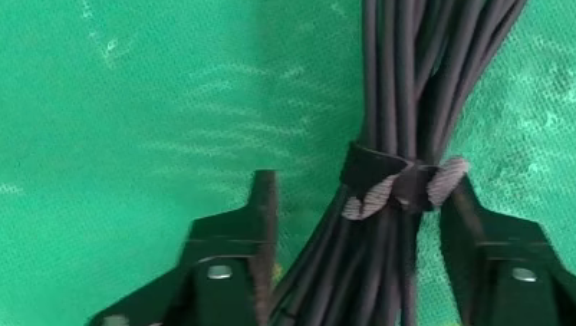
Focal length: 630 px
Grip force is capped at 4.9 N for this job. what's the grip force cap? 4.9 N
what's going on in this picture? A bundle of thin black cables held by a strap lies on a green textured surface, with black gripper fingers on either side of it.
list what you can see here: A bundle of black cables, a dark strap with grey striped ends, two black gripper fingers and a green textured surface.
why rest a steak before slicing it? Resting helps the meat hold on to its juices so less runs out when you cut it.
farther from camera: the spot at pixel x=191, y=191 than the spot at pixel x=378, y=141? Write 1 for yes and 0 for no. 1
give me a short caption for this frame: Strapped black cable bundle on green
